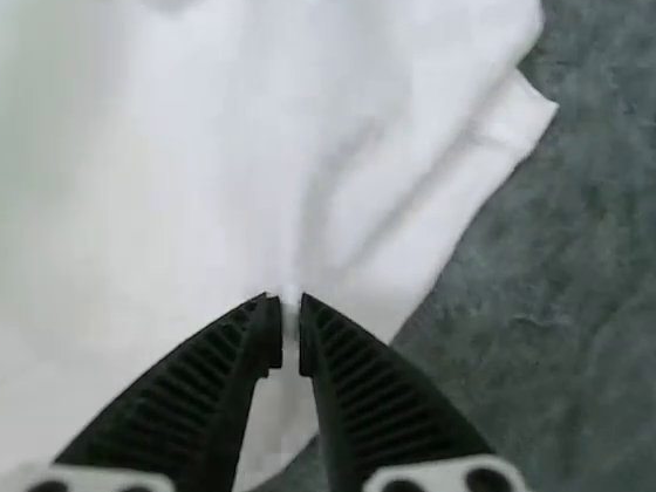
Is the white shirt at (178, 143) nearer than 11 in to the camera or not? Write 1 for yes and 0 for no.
1
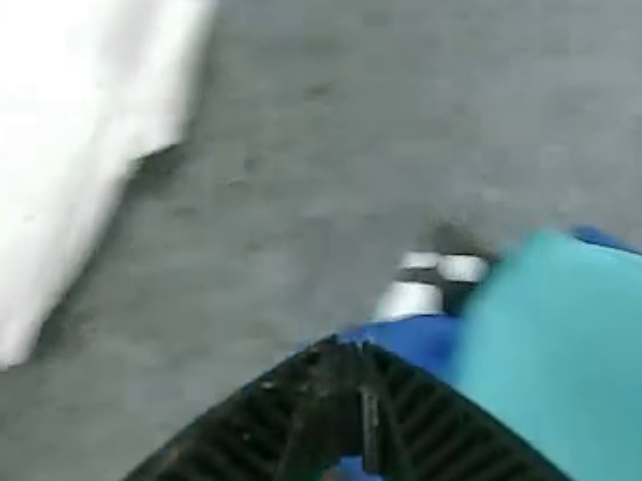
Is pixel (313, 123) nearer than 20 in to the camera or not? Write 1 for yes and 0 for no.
1
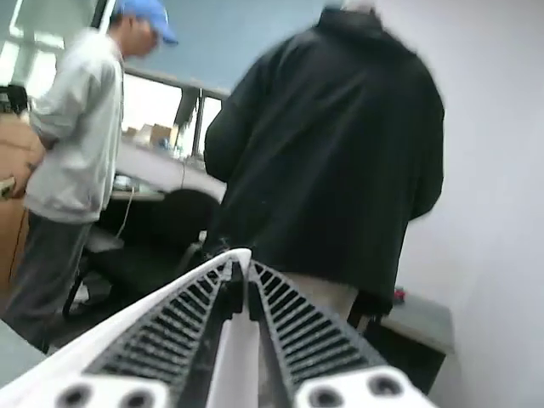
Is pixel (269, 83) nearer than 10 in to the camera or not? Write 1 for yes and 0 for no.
0
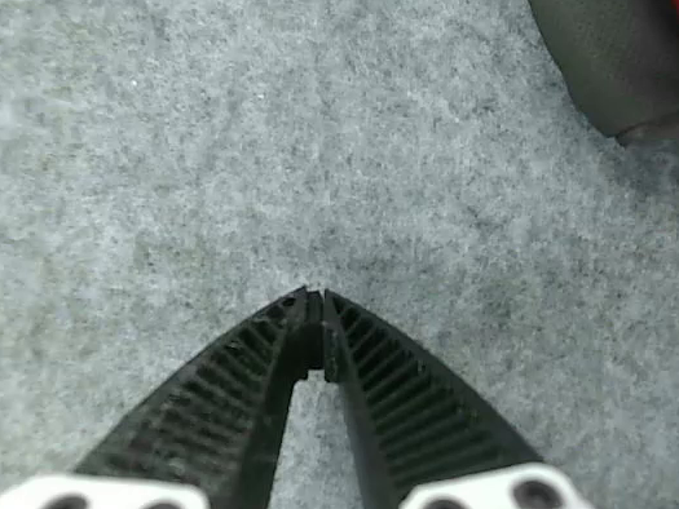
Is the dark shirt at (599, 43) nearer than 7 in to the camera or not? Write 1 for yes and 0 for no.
1
